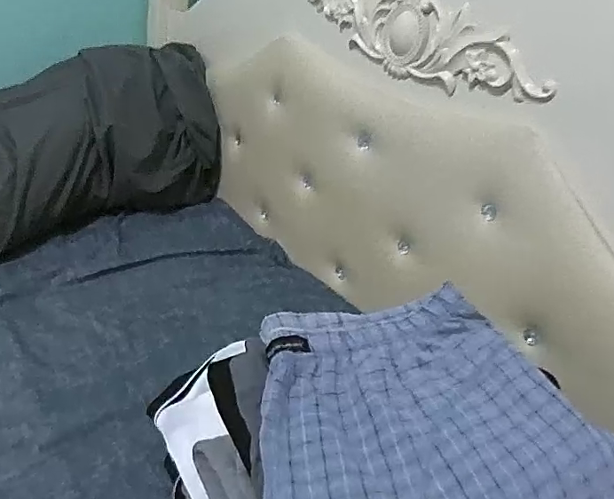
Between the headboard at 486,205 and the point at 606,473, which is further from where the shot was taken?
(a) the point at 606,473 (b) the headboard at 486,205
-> (b)
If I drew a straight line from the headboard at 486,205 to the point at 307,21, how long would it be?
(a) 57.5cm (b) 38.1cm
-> (b)
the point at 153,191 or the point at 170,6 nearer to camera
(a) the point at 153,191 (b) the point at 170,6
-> (a)
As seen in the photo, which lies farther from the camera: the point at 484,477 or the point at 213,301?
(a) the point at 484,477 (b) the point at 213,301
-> (b)
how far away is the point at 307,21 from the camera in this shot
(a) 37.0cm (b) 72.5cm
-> (b)
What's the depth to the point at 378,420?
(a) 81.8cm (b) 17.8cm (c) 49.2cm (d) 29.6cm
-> (d)
